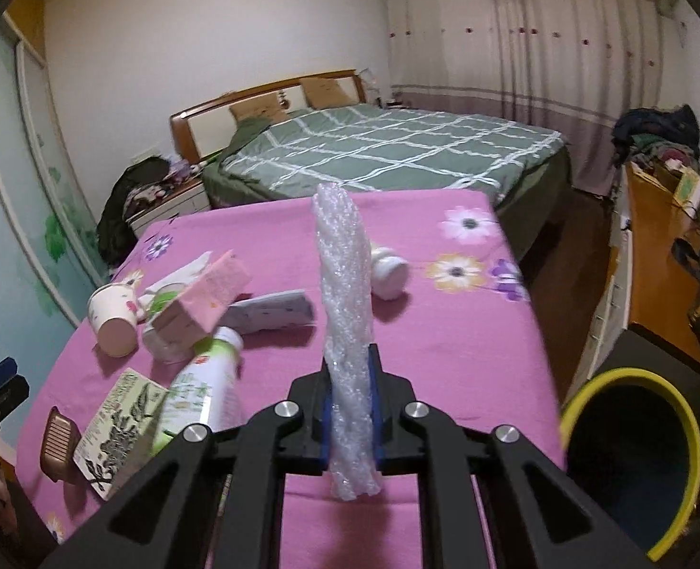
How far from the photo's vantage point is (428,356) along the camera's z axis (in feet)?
0.742

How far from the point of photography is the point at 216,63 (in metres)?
1.692

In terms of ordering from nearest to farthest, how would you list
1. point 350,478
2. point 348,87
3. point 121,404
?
point 350,478 < point 121,404 < point 348,87

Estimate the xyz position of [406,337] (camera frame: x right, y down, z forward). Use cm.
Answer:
(4.9, 4.5, 24.4)

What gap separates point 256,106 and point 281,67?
553 millimetres

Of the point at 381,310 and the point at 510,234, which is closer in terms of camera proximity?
the point at 381,310

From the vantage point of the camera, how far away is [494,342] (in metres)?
0.223

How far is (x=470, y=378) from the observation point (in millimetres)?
204

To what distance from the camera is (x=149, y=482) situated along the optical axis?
0.043 meters

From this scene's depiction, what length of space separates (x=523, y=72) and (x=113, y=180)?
142.61 inches

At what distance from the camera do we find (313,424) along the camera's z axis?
0.075m

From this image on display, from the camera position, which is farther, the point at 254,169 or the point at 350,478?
the point at 254,169

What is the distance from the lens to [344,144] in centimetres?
151.4

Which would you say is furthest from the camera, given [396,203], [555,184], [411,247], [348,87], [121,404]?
[348,87]

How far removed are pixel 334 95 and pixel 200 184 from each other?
148.2cm

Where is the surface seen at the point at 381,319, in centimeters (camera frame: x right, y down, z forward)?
(2.8, 3.2, 26.4)

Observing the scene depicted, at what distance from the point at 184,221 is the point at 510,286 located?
538 mm

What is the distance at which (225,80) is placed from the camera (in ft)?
5.970

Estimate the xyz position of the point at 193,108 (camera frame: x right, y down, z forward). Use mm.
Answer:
(-1226, -1371, 1743)

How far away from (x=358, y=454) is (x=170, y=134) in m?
2.499

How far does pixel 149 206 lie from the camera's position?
1.567m

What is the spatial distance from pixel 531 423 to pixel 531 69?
9.881 ft

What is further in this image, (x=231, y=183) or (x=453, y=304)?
(x=231, y=183)
